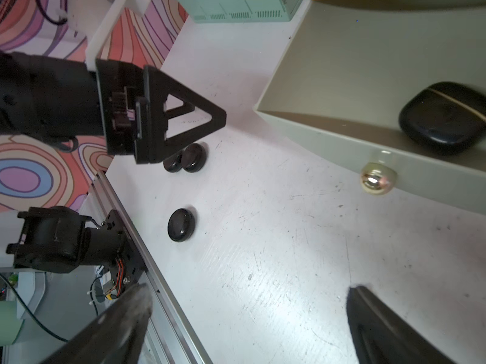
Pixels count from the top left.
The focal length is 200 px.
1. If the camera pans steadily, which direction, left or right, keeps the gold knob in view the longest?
Right.
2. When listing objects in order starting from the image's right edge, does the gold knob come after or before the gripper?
Before.
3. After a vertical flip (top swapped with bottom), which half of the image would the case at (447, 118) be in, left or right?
Right.
